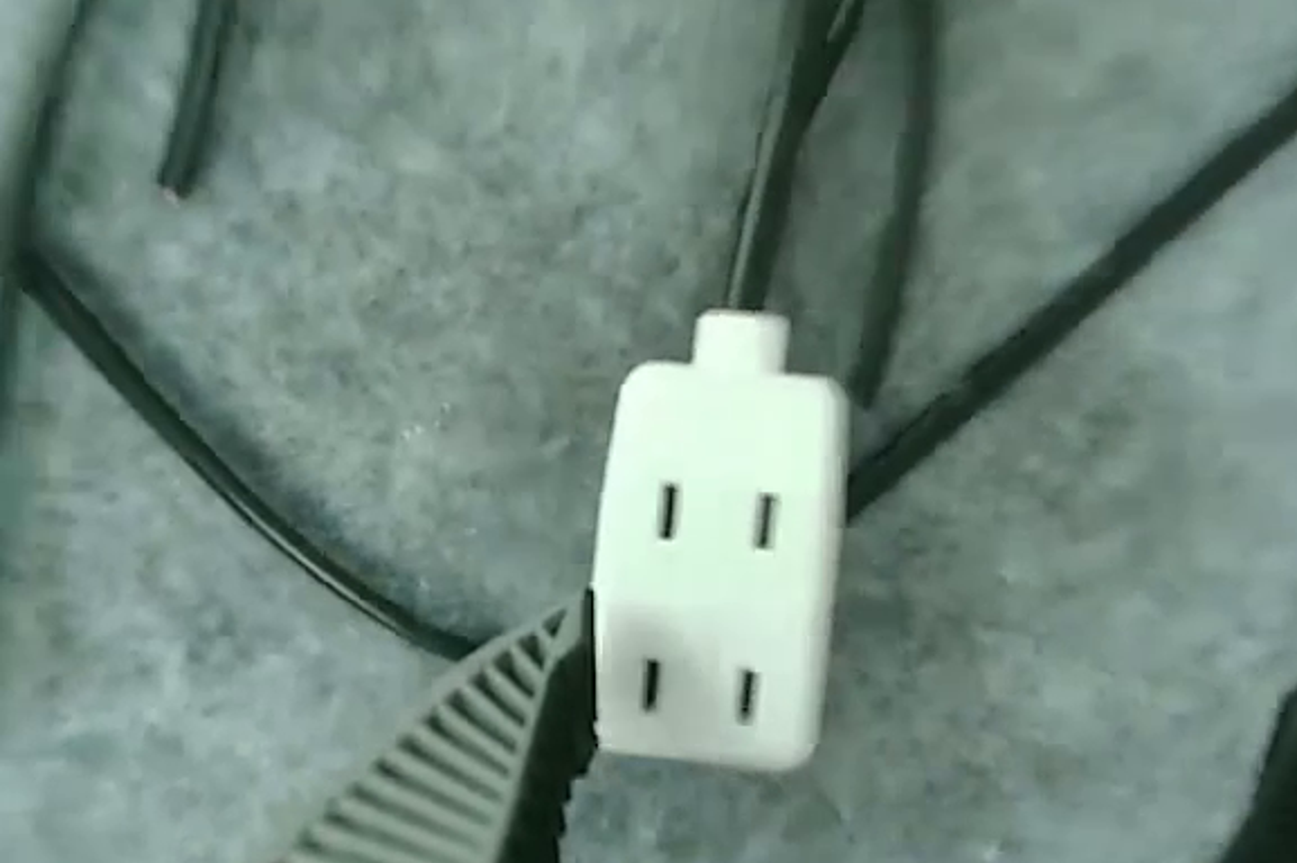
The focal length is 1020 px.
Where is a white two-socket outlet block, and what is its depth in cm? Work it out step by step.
Location: (722, 502)
Endpoints: (693, 759), (744, 313)
Apparent span = sqrt((744 - 693)**2 + (759 - 313)**2) = 449 px
Physical span ~ 5.4 cm
Depth = focal length * physical span / apparent span = 1020 * 5.4 / 449 = 12.3 cm
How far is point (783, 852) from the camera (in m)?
0.160
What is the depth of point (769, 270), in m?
0.130
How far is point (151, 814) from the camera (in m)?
0.147
